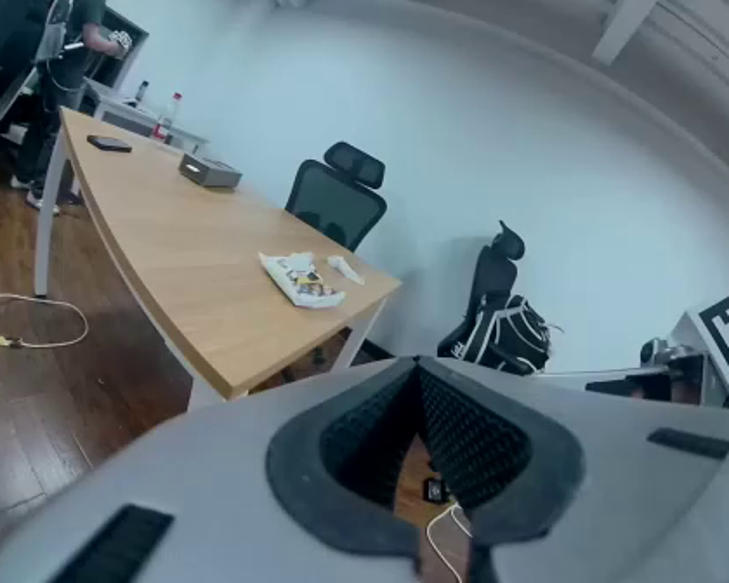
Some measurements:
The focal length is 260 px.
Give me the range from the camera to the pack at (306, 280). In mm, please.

490 mm

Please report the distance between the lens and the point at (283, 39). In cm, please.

180.2 cm

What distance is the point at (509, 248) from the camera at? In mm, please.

1361 mm

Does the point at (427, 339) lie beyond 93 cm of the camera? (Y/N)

Y

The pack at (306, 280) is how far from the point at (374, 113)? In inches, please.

68.6 in

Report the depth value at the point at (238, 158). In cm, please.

207.4 cm

